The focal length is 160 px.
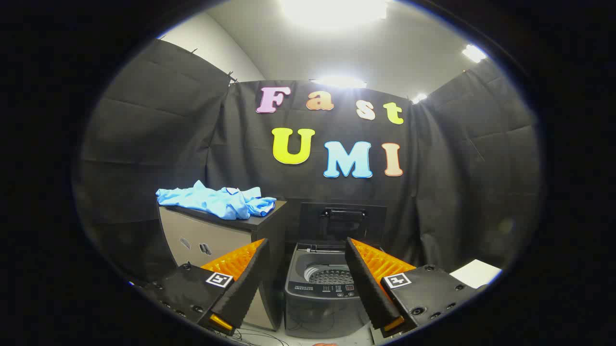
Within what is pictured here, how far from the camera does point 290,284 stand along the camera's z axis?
370mm

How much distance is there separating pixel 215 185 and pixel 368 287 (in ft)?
3.553

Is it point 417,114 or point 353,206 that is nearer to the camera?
point 353,206

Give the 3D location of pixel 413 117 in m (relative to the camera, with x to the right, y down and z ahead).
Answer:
(0.983, -0.686, 1.182)

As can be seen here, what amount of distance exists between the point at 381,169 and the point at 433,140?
60.8 centimetres

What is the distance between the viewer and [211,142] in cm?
92.9

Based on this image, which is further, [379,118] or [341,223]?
[379,118]

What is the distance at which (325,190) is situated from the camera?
110.6cm

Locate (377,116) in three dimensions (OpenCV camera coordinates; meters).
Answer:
(0.572, -0.630, 1.184)

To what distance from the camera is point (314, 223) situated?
58.3 cm

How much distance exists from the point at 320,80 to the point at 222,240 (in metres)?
1.561

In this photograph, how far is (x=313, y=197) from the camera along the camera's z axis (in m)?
1.096

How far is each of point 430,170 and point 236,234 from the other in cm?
133.1

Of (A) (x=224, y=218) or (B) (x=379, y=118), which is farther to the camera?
(B) (x=379, y=118)

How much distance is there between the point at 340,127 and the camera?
115.2 centimetres

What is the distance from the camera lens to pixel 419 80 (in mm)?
1661

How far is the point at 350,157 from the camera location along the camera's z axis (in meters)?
1.124

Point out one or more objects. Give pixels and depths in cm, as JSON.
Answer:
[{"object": "cabinet", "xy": [216, 240], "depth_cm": 31.0}]
